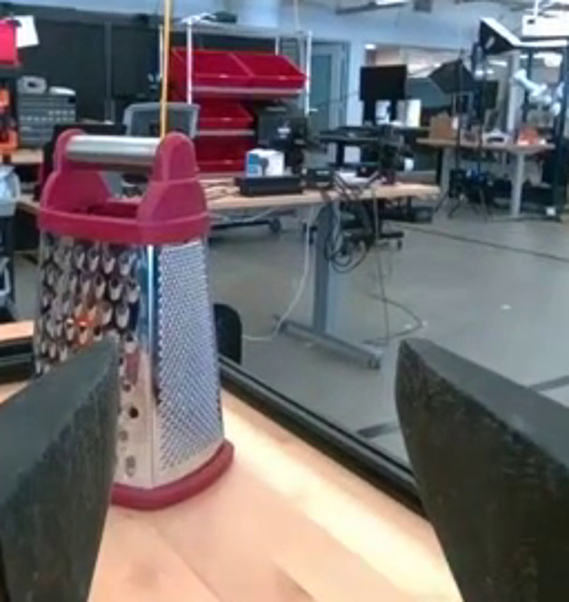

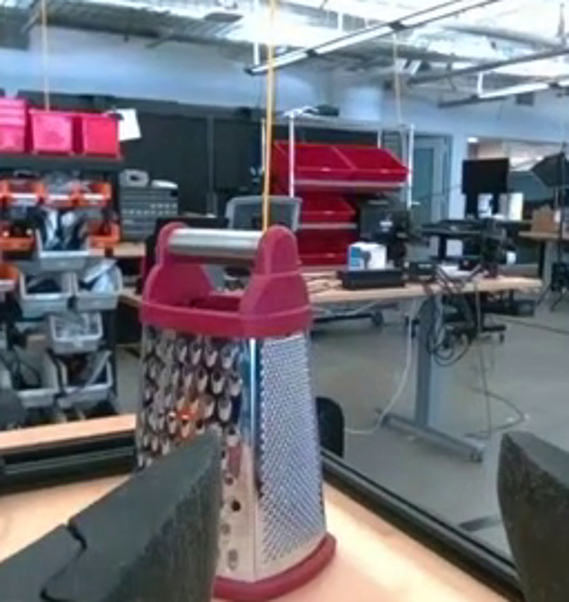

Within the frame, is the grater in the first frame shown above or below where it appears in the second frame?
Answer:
Above
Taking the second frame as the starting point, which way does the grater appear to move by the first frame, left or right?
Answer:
Left
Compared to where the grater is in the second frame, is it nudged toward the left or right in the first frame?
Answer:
Left
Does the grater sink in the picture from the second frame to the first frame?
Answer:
No
